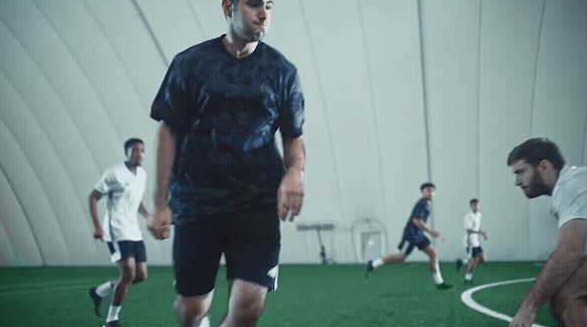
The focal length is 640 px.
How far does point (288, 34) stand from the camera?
20.4 meters

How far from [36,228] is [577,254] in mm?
26757

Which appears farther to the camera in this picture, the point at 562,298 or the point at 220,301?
the point at 220,301

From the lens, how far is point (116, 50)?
69.1 feet

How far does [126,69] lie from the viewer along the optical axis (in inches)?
844

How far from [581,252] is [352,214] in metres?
19.8

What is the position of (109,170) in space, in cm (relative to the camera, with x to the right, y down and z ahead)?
(-237, 10, 812)

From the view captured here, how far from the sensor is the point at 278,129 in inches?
147

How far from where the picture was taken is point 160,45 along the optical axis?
20.5 m

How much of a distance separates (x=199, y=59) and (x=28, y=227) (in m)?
26.5

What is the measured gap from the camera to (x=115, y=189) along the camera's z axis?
8108mm

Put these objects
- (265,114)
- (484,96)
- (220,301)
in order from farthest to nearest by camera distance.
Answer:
(484,96) → (220,301) → (265,114)

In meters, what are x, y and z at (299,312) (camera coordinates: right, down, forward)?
(0.08, 2.12, 9.07)

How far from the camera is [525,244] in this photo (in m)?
22.4

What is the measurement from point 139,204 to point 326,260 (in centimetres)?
1683

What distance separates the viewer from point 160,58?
20986 millimetres

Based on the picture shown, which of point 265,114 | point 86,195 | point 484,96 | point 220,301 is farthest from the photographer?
point 86,195

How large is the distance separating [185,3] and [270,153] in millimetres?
17139

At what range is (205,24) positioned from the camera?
65.2 ft

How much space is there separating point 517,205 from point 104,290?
17026 mm

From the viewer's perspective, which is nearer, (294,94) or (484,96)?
(294,94)

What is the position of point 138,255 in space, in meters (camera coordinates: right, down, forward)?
(-2.00, 1.19, 8.13)

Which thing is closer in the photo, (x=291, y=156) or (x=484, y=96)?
(x=291, y=156)
